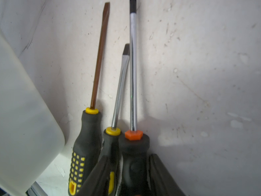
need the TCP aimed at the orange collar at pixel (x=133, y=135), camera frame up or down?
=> up
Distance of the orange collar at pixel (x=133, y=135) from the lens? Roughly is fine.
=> roughly 85 millimetres
